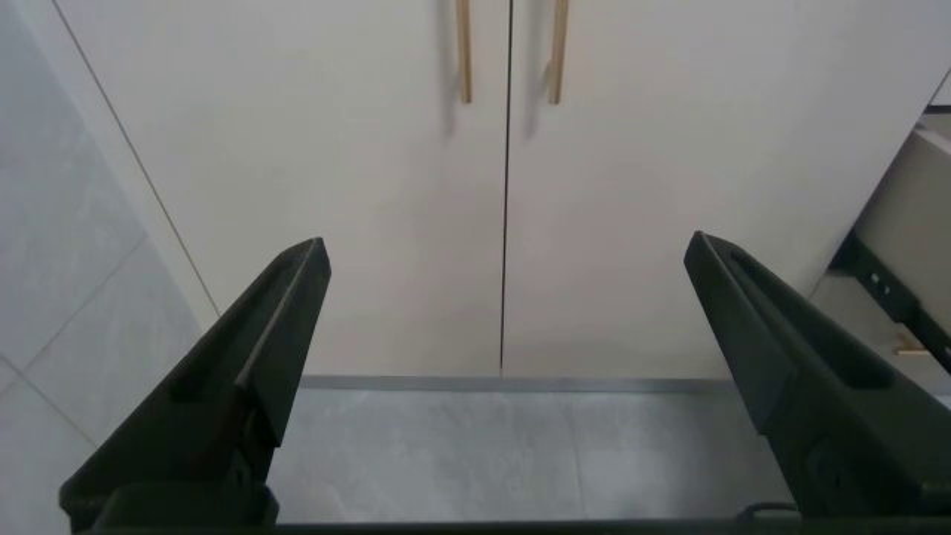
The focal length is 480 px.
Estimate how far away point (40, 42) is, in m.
0.44
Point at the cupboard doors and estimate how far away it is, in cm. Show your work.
Position in the image: (624, 193)
Edges: (508, 188), (872, 188)
Size in the image = 872 - 508 = 364 px
True size ≈ 40.9 cm
Depth = focal length · true size / size in the image = 480 · 40.9 / 364 = 53.9 cm
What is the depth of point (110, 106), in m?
0.48
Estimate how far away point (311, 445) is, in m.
0.82
